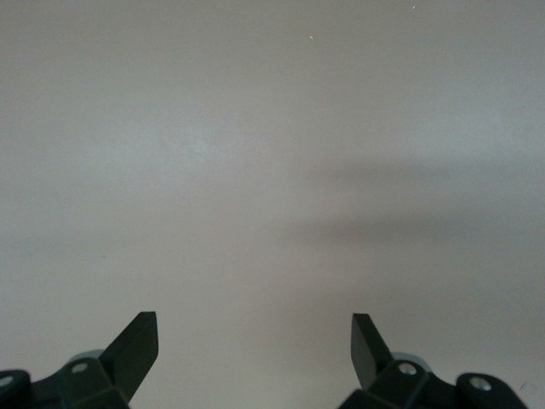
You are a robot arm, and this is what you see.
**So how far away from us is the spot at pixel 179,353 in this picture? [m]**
Maybe 0.581m.

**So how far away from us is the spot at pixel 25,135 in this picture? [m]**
Maybe 0.534m.

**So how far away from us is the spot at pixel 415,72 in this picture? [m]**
Maybe 0.492m.

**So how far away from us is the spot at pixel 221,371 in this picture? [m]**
Maybe 0.585m.

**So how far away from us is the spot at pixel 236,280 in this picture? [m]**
Maybe 0.558m.

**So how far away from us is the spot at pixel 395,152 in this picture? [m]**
Maybe 0.510m.

